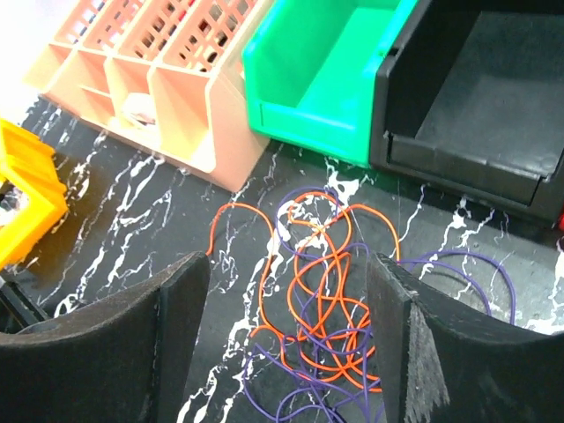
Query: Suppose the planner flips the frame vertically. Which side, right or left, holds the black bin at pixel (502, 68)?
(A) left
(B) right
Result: B
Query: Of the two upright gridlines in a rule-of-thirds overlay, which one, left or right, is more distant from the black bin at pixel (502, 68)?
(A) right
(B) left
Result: B
